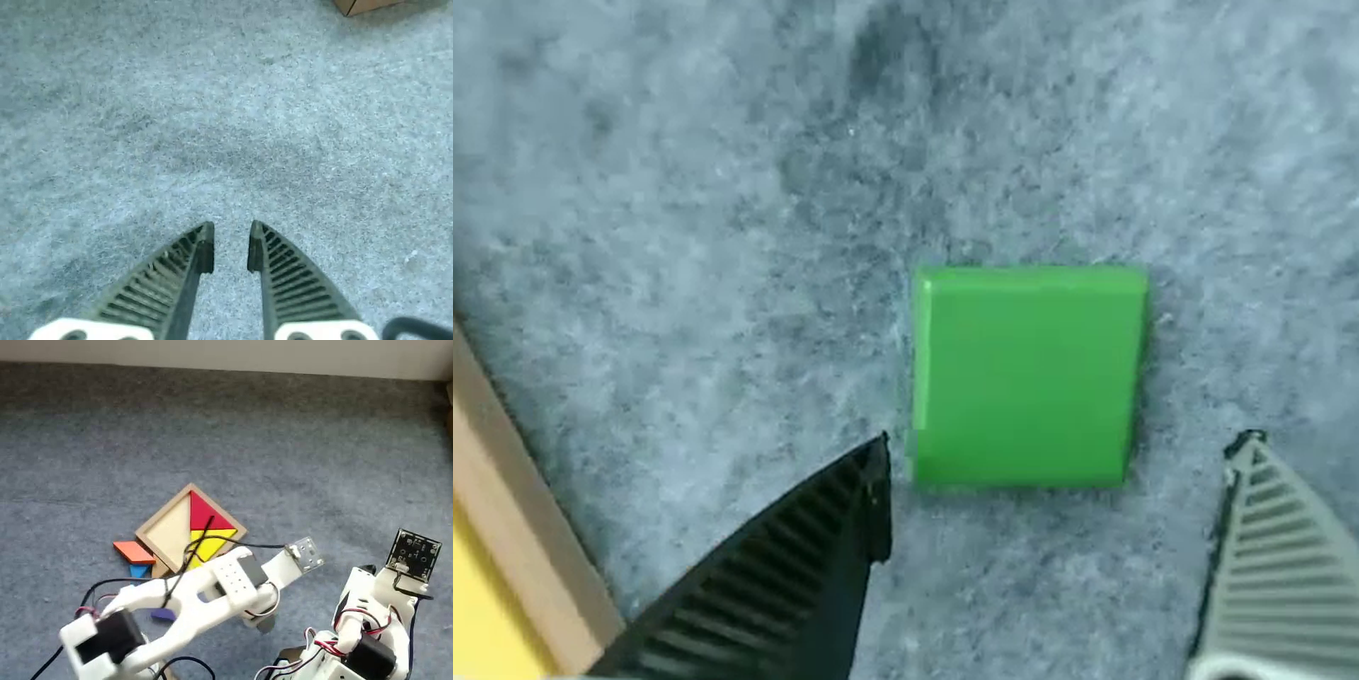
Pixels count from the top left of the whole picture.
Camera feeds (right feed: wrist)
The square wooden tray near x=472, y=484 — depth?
13 centimeters
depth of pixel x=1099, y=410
12 centimeters
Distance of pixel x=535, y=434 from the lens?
14 centimeters
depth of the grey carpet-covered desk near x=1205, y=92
11 centimeters
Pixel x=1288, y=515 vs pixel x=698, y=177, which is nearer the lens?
pixel x=1288, y=515
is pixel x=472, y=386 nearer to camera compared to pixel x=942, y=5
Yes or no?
no
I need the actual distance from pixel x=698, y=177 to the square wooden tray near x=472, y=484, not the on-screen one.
7 centimeters
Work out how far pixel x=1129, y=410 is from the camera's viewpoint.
12 centimeters
